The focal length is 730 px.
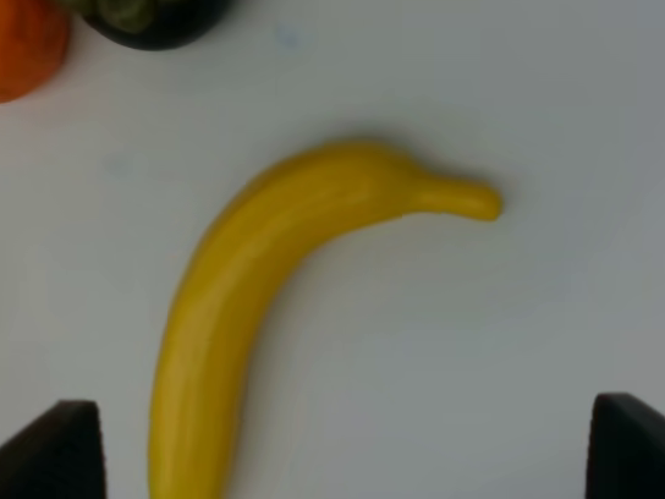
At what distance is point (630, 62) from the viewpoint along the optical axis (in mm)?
272

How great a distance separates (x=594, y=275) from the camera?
0.281 meters

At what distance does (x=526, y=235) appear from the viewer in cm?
28.4

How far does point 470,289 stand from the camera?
0.291 meters

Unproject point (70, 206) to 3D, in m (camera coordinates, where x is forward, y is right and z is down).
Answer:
(0.319, -0.114, -0.019)

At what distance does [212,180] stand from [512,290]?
13.0 centimetres

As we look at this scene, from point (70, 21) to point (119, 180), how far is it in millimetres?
68

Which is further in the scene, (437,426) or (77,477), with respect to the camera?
(437,426)

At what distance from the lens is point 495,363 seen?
292 mm

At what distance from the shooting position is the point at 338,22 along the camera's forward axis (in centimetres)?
29.1

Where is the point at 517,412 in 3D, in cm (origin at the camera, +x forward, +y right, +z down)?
(29.3, 7.3, 6.4)

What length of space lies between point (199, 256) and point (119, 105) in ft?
0.269

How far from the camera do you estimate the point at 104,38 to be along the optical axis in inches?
12.18

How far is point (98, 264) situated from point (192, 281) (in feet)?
0.218

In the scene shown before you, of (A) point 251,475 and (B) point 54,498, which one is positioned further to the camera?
(A) point 251,475

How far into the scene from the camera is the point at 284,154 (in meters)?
0.300

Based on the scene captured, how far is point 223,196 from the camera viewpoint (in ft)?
1.004

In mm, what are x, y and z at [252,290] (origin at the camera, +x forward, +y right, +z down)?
(274, -30, 15)

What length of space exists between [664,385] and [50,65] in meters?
0.268

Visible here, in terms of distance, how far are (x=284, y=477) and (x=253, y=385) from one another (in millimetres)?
41
